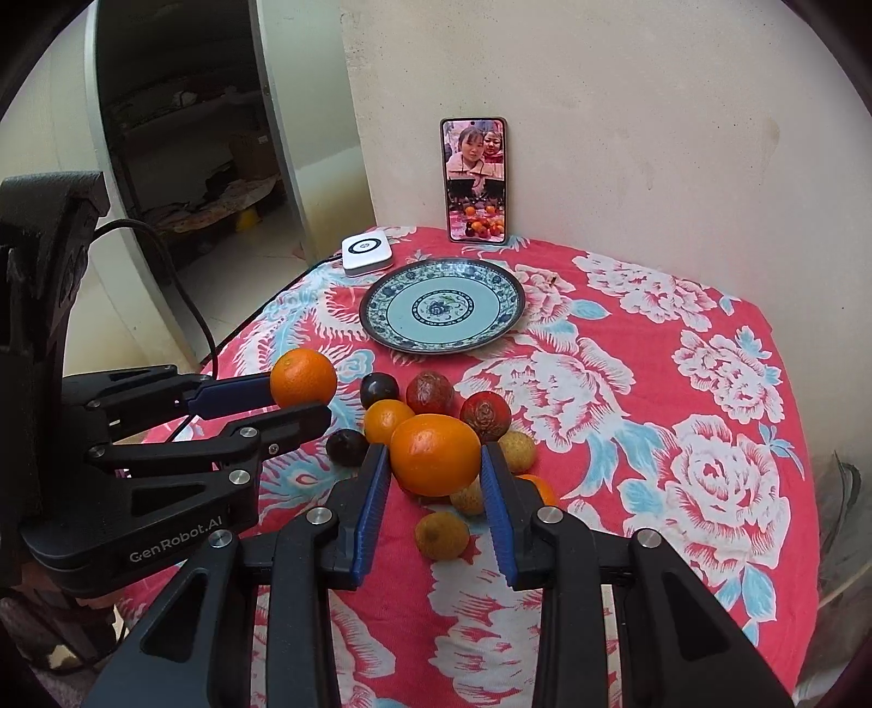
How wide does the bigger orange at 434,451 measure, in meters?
0.032
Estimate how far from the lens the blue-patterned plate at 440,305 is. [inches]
12.1
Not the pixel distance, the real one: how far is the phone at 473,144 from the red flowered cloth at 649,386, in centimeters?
31.3
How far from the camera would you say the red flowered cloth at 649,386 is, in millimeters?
219
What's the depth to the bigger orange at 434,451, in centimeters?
11.1
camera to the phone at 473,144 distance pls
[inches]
12.6
